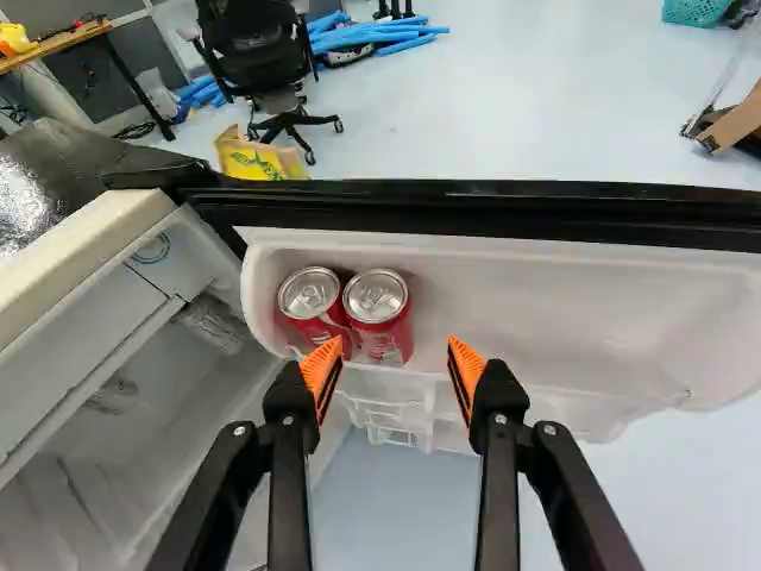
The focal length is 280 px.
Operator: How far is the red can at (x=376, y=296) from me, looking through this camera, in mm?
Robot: 234 millimetres
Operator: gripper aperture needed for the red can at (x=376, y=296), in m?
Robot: 0.047 metres
